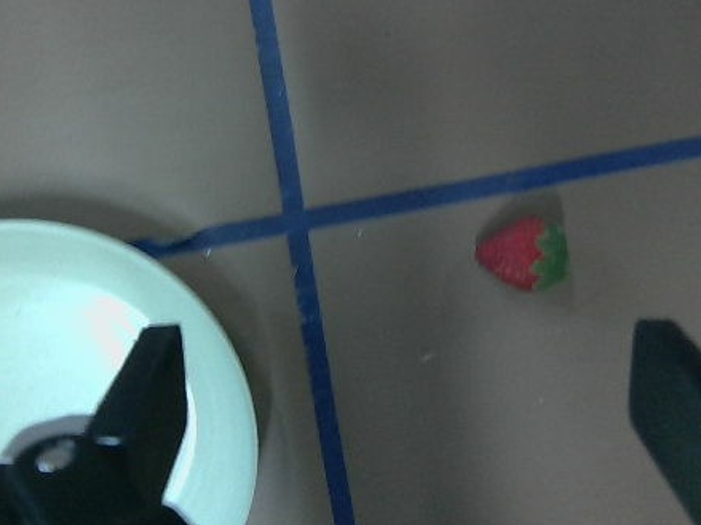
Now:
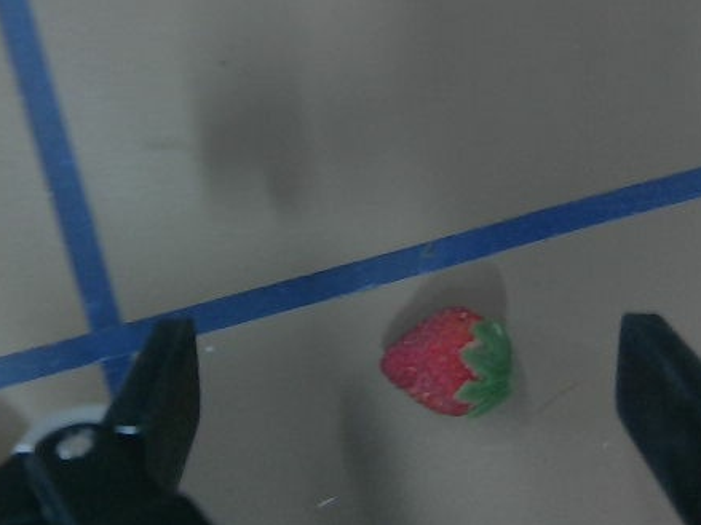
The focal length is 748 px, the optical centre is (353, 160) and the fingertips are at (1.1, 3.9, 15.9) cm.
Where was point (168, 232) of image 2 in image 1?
[340, 149]
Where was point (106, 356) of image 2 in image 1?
[290, 230]
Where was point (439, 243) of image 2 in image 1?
[519, 172]
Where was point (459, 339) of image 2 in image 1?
[534, 231]
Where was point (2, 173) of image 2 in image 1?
[239, 98]
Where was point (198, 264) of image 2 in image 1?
[358, 173]
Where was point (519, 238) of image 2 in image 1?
[574, 174]
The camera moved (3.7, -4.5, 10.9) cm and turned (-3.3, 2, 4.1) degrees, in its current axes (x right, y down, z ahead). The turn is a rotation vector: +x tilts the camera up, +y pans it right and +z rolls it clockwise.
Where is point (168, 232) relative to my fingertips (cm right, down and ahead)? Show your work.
Match in image 1: (340, 149)
Lens distortion: small
With the camera's turn undone = (340, 149) rotated by (3.3, -2, -4.1) degrees = (312, 108)
Shift in x = 312 - 168 = 144 px
Pixels from centre = 312 - 353 = -41 px
Depth = (focal length * move right - pixels from centre * move ahead) / shift = (748 * 3.7 - (-41) * 10.9) / 144 = (2767.6 - (-446.9)) / 144 = 3214.5 / 144 = 22.3 cm
Right of the camera = (x - centre x) * depth / focal length = (168 - 353) * 22.3 / 748 = -5.5 cm
Down from the camera = (y - centre y) * depth / focal length = (232 - 160) * 22.3 / 748 = 2.1 cm
From the fingertips = (right, down, depth) - fingertips = (-5.5, 2.1, 22.3) - (1.1, 3.9, 15.9) = (-6.6, -1.8, 6.4) cm
Would the fingertips close on that exact spot? no
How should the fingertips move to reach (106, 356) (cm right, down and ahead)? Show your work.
Match in image 1: (290, 230)
Lens distortion: small
With the camera's turn undone = (290, 230) rotated by (3.3, -2, -4.1) degrees = (268, 192)
Shift in y = 192 - 356 = -164 px
Pixels from centre = 192 - 160 = 32 px
Depth = (focal length * move down - pixels from centre * move ahead) / shift = (748 * (-4.5) - 32 * 10.9) / (-164) = (-3366 - 348.8) / (-164) = -3714.8 / (-164) = 22.7 cm
Right of the camera = (x - centre x) * depth / focal length = (106 - 353) * 22.7 / 748 = -7.5 cm
Down from the camera = (y - centre y) * depth / focal length = (356 - 160) * 22.7 / 748 = 5.9 cm
From the fingertips = (right, down, depth) - fingertips = (-7.5, 5.9, 22.7) - (1.1, 3.9, 15.9) = (-8.6, 2.0, 6.8) cm
Would the fingertips close on that exact spot? no
